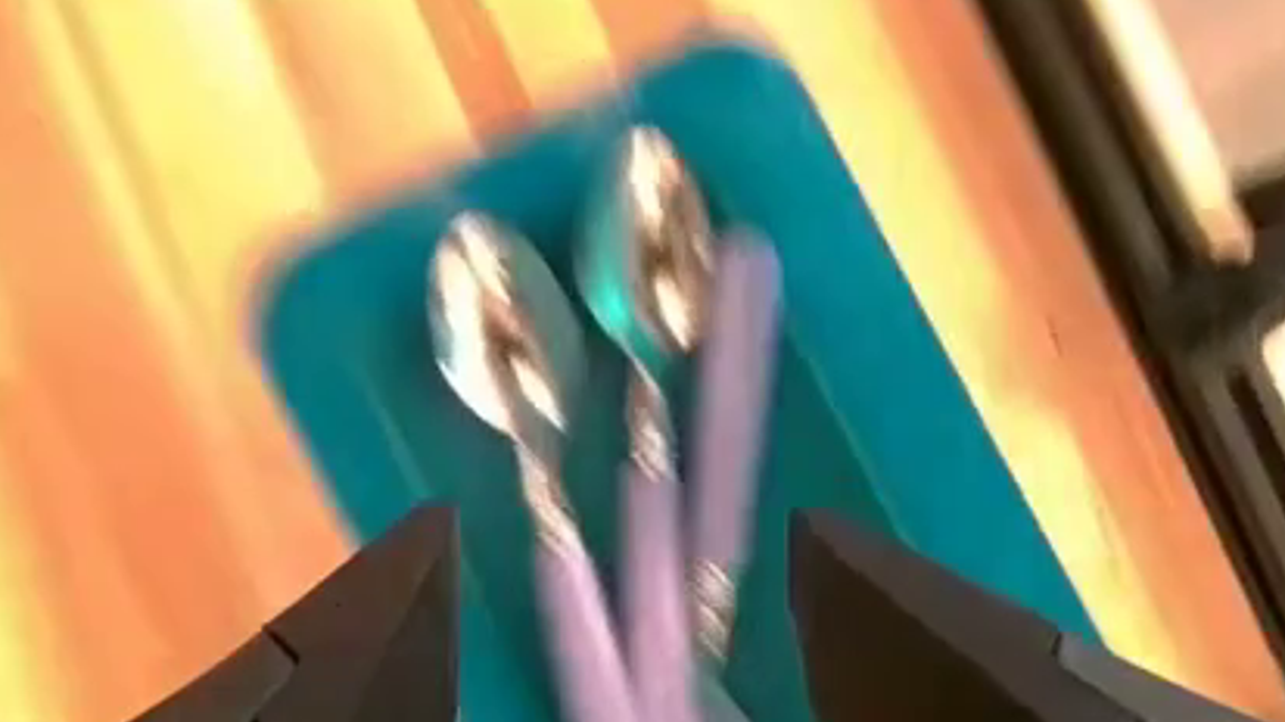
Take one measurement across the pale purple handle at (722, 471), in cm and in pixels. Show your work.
Actual size ≈ 10.8 cm
Opposite edges: (702, 637), (752, 236)
Size in pixels = √((752 - 702)² + (637 - 236)²) = 404 px
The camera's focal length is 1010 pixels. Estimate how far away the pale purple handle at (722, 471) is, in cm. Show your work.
Depth = focal length × actual size / size in pixels = 1010 × 10.8 / 404 = 27.0 cm
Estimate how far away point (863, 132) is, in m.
0.282
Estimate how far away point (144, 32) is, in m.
0.281
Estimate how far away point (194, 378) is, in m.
0.276
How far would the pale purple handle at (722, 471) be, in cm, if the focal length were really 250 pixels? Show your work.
Depth = focal length × actual size / size in pixels = 250 × 10.8 / 404 = 6.7 cm
